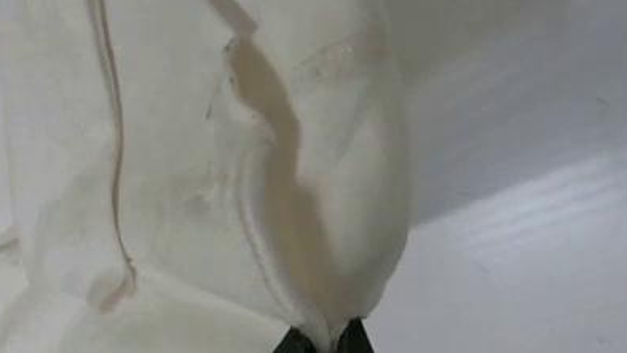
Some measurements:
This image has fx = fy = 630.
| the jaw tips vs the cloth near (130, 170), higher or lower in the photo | lower |
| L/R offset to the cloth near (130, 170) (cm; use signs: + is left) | 8.6 |
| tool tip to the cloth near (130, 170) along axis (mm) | 104 |
